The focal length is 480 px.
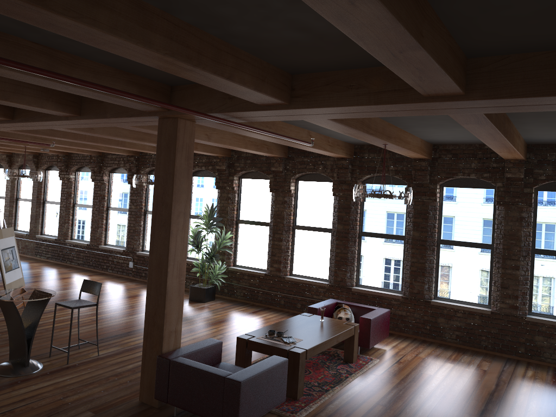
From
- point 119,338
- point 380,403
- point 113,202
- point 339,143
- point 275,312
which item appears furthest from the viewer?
point 113,202

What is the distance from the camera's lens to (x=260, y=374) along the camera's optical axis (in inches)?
183

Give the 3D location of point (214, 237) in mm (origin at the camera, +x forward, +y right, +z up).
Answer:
(10969, -1443, -1169)

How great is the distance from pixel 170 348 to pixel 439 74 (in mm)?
3934

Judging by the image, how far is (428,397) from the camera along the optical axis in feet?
19.1

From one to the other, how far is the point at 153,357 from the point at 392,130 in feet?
13.5

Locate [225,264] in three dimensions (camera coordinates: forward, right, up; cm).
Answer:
(1069, -118, -173)

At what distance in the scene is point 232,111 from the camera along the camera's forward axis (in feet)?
15.1

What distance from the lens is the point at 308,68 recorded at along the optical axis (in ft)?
13.2

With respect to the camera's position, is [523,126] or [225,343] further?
[225,343]

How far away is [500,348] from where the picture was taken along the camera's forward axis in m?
7.70

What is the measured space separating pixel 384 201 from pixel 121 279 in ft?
26.4

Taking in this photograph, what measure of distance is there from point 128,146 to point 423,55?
8.46 metres

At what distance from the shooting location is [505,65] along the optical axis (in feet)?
11.0

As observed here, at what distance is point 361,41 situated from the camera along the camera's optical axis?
246 centimetres

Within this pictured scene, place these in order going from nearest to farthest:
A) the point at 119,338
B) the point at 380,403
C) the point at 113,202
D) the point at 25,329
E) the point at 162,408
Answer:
the point at 162,408 < the point at 380,403 < the point at 25,329 < the point at 119,338 < the point at 113,202

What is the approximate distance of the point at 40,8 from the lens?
2.28m

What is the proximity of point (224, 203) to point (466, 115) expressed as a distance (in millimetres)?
7208

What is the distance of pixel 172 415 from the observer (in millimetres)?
4929

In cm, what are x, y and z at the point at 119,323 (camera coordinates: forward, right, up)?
(811, -268, -232)

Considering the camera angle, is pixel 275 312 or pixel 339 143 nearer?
pixel 339 143

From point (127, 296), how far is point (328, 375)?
5.50m

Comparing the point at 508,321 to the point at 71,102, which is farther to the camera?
the point at 508,321
